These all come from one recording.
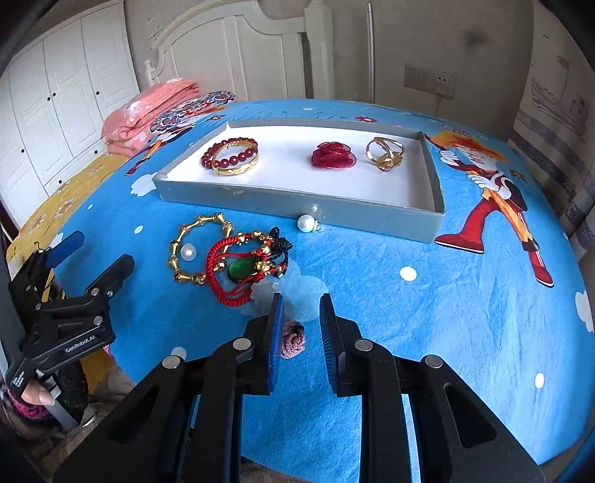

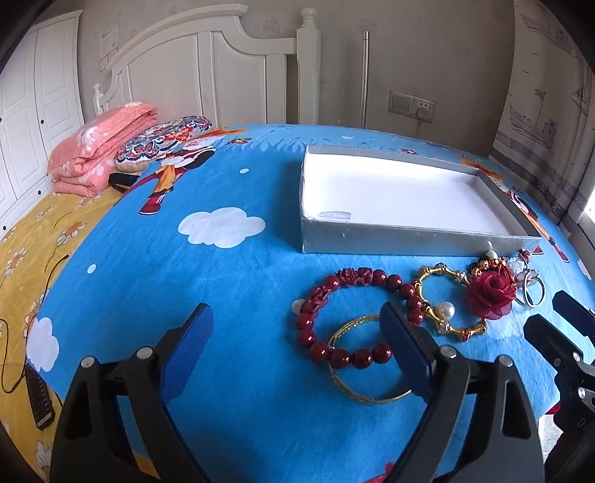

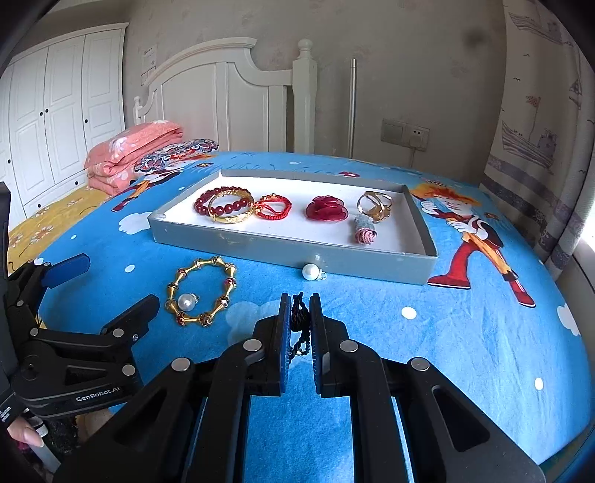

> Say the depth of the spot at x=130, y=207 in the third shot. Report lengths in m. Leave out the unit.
0.321
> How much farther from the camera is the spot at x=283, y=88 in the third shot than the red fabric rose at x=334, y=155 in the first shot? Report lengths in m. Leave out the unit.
0.531
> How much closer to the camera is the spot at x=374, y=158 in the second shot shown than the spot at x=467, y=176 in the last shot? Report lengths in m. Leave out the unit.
0.355
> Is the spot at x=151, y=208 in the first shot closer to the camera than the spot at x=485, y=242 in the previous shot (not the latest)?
No
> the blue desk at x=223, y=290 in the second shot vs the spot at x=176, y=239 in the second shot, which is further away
spot at x=176, y=239 in the second shot
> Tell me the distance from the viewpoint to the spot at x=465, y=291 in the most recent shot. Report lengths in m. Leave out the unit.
0.172
